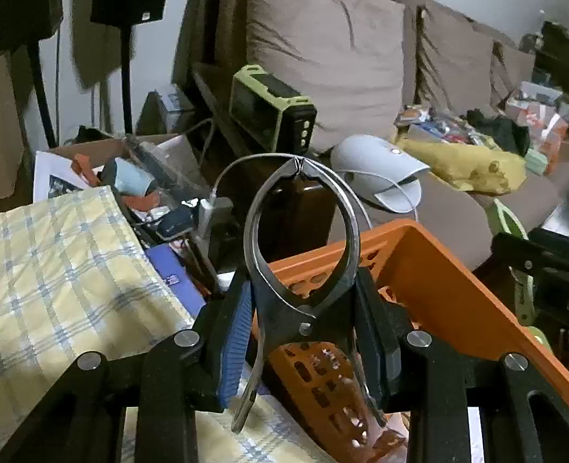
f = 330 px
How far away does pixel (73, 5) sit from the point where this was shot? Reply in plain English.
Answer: The distance from the camera to pixel (73, 5) is 24 inches.
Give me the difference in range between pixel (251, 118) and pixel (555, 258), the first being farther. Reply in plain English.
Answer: Subtracting the depth of pixel (555, 258) from that of pixel (251, 118) gives 13 inches.
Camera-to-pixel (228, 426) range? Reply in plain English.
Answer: The depth of pixel (228, 426) is 6 inches.
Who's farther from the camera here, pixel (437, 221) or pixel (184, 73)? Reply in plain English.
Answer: In terms of distance to the camera, between pixel (437, 221) and pixel (184, 73) the larger belongs to pixel (184, 73).
